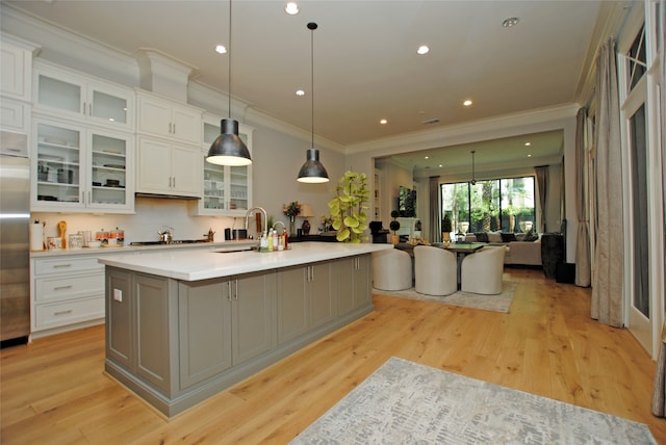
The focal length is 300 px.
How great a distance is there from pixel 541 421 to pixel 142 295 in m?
2.60

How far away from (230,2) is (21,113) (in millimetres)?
2317

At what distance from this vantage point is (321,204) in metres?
7.45

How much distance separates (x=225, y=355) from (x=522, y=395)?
6.69 ft

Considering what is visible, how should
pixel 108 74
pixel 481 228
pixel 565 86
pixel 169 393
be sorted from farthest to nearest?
pixel 481 228 → pixel 565 86 → pixel 108 74 → pixel 169 393

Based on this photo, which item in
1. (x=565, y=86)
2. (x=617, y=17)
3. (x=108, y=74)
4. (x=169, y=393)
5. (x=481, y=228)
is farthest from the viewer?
(x=481, y=228)

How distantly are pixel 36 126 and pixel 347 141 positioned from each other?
5.91m

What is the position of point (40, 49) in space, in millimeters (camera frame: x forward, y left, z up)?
(3084, 2990, 1769)

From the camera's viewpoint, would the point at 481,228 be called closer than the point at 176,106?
No

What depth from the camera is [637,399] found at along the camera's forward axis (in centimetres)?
195

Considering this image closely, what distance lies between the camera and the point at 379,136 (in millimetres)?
7352

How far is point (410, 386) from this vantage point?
7.00 ft

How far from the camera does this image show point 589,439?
1589 millimetres

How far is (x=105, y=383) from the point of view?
222 cm

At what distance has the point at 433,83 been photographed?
15.1ft

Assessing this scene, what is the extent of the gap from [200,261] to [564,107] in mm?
6568

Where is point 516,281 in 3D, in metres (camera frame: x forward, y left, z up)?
(6.04, -3.67, -1.18)

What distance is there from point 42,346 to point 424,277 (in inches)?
183

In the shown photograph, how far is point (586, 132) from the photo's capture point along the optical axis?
5.20 m

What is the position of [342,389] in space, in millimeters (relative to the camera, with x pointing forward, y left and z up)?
(2119, -69, -1172)

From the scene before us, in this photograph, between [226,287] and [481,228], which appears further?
[481,228]

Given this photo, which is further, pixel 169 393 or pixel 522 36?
pixel 522 36

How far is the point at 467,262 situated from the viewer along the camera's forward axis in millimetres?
4949
